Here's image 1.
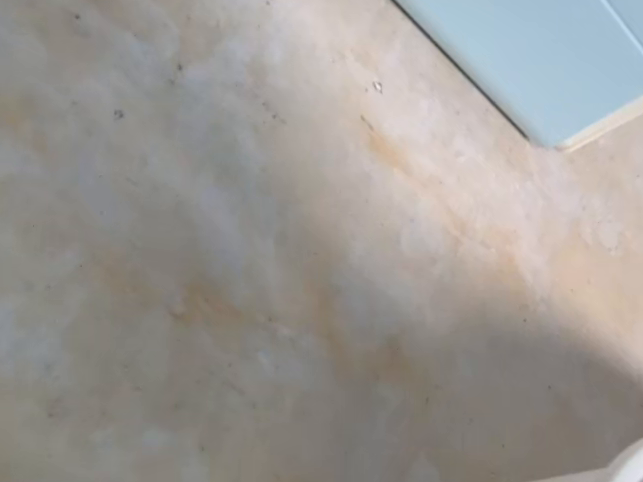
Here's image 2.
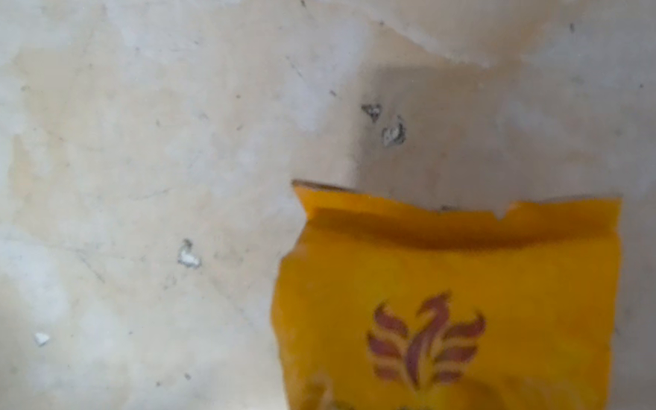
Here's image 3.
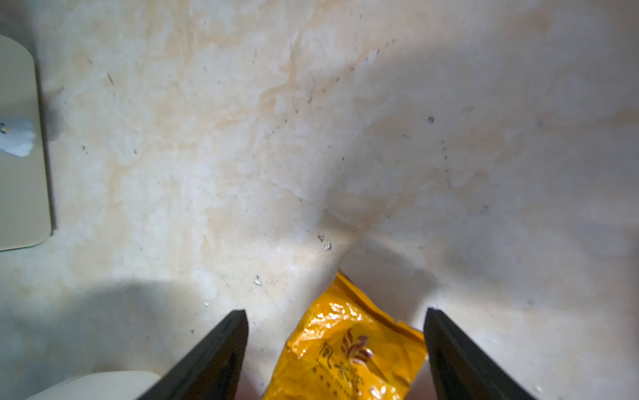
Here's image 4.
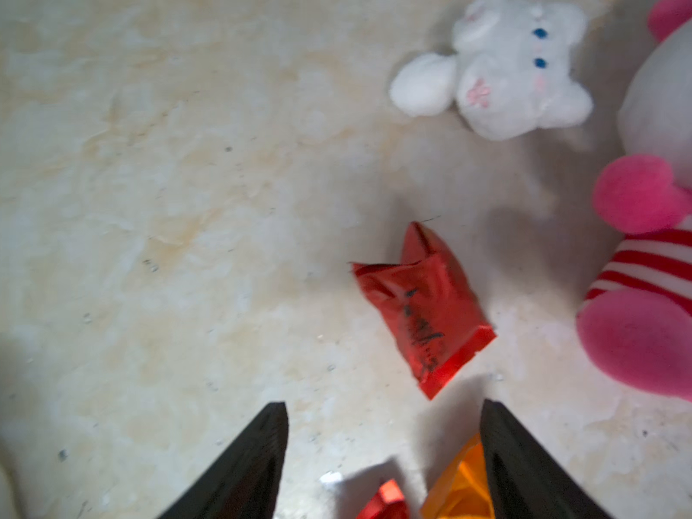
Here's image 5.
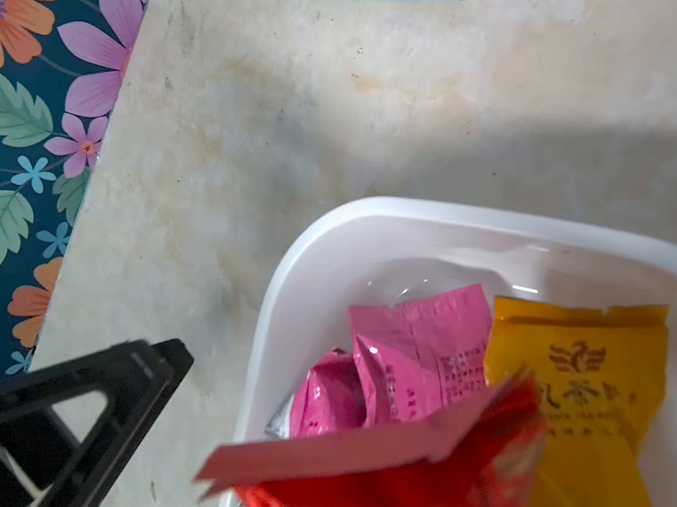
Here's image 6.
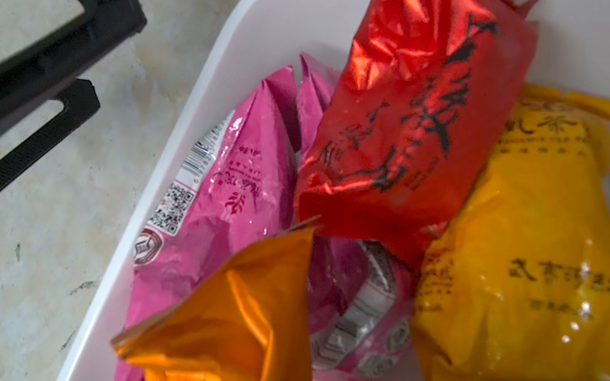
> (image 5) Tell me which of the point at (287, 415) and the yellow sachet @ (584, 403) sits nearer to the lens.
yellow sachet @ (584, 403)
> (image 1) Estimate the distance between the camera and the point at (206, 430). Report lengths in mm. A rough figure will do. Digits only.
152
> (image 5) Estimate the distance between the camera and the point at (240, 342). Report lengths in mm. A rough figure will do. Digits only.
251
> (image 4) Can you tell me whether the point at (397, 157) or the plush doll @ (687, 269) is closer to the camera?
plush doll @ (687, 269)
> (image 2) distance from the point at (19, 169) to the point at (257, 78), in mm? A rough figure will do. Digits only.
64
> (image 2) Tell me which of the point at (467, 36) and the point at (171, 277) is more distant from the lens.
point at (171, 277)
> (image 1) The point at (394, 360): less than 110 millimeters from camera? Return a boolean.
False
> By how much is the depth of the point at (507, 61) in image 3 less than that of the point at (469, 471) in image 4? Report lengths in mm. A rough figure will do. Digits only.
29
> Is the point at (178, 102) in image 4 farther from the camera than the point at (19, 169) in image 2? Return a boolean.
True
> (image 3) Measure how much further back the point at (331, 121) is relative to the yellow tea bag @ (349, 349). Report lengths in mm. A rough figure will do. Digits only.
34
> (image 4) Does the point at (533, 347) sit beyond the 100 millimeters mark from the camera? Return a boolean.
True
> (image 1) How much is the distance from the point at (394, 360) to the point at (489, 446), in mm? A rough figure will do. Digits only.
40
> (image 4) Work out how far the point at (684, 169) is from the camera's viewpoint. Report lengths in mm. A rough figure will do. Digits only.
125
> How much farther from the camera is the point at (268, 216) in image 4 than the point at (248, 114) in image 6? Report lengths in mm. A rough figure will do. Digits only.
63
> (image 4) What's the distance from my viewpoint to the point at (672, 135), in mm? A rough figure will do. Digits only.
128
